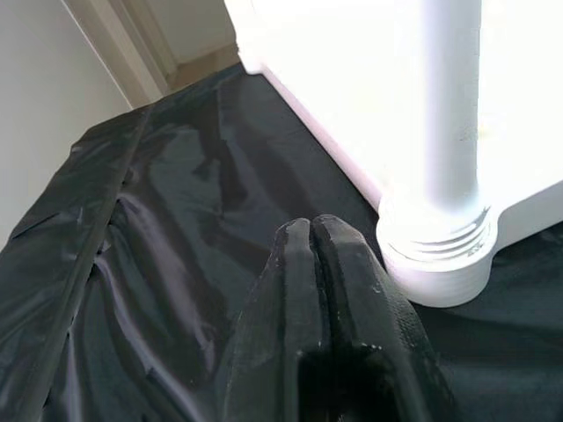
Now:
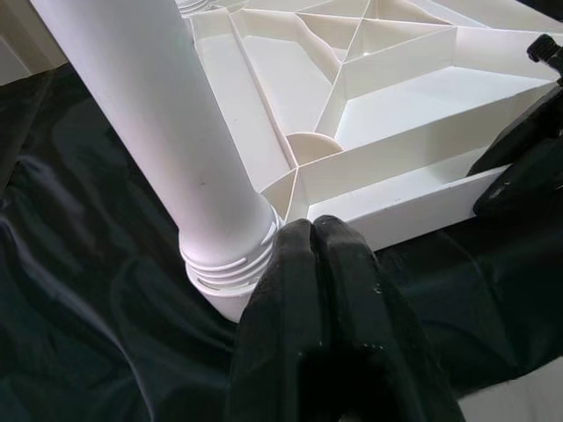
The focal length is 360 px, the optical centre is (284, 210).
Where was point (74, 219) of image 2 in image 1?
[171, 273]
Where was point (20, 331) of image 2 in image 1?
[114, 408]
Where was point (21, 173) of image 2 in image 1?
[121, 212]
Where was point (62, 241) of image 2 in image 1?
[159, 298]
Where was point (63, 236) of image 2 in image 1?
[160, 292]
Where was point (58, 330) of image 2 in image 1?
[153, 416]
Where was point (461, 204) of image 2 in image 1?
out of view
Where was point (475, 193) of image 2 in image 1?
out of view
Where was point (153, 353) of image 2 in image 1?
out of view
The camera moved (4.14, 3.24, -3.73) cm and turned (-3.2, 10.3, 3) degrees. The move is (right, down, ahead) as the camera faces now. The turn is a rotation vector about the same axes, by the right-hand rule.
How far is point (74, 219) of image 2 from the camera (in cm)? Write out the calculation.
Match in image 1: (171, 273)
Lens distortion: small
With the camera's turn undone = (171, 273) rotated by (3.2, -10.3, -3) degrees = (100, 264)
Shift in y = 264 - 219 = 45 px
Pixels from centre = 264 - 210 = 54 px
Depth = (focal length × move down - pixels from centre × move ahead) / shift = (360 × 3.24 - 54 × (-3.73)) / 45 = (1166.4 - (-201.42)) / 45 = 1367.82 / 45 = 30.4 cm
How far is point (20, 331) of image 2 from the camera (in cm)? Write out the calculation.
Match in image 1: (114, 408)
Lens distortion: small
With the camera's turn undone = (114, 408) rotated by (3.2, -10.3, -3) degrees = (45, 413)
Shift in y = 413 - 331 = 82 px
Pixels from centre = 413 - 210 = 203 px
Depth = (focal length × move down - pixels from centre × move ahead) / shift = (360 × 3.24 - 203 × (-3.73)) / 82 = (1166.4 - (-757.19)) / 82 = 1923.59 / 82 = 23.5 cm
